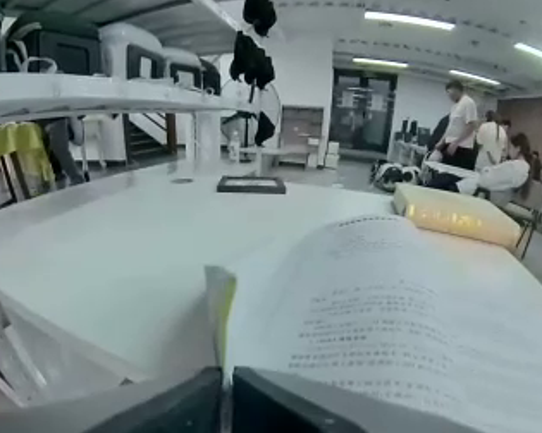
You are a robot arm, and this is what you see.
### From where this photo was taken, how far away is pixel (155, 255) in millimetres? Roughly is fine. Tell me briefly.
Along the camera's viewing axis, pixel (155, 255) is 284 millimeters out.

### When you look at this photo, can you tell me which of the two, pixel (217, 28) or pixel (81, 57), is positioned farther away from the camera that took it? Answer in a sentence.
In terms of distance to the camera, between pixel (217, 28) and pixel (81, 57) the larger belongs to pixel (217, 28).

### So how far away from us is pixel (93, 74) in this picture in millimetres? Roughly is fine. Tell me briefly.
The z-distance from the camera to pixel (93, 74) is 626 millimeters.

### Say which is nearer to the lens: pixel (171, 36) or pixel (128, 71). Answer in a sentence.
Checking pixel (171, 36) against pixel (128, 71), the one with less depth is pixel (128, 71).

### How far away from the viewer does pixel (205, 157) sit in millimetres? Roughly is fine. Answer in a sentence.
From the viewpoint of this photo, pixel (205, 157) is 2106 millimeters away.

